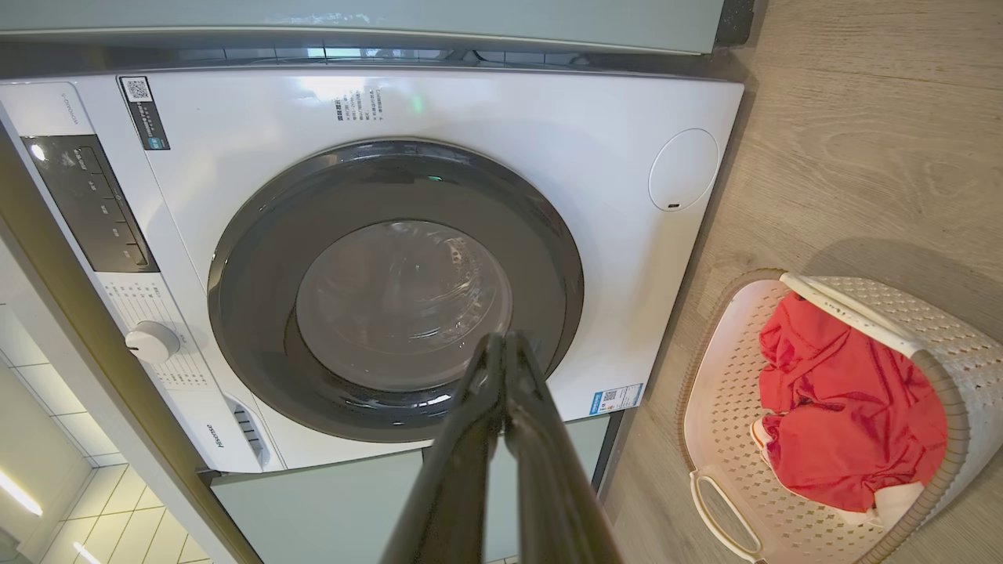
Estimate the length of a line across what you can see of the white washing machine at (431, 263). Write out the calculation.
Physical span ≈ 81.8 cm
Edges: (90, 275), (689, 254)
Apparent span = √((689 − 90)² + (275 − 254)²) = 599 px
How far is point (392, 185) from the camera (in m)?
0.432
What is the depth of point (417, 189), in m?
0.440
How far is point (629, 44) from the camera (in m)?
0.456
